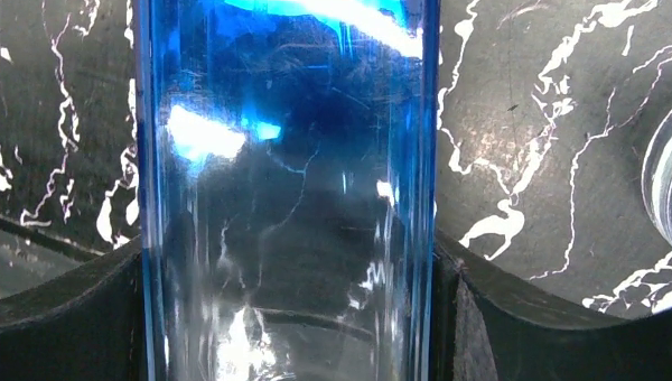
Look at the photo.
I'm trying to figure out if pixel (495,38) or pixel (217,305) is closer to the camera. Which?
pixel (217,305)
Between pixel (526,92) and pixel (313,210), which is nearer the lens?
pixel (313,210)
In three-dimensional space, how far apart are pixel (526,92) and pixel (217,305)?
0.16 m
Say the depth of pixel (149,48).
0.09 m
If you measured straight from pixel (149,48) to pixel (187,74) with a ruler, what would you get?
0.01 m
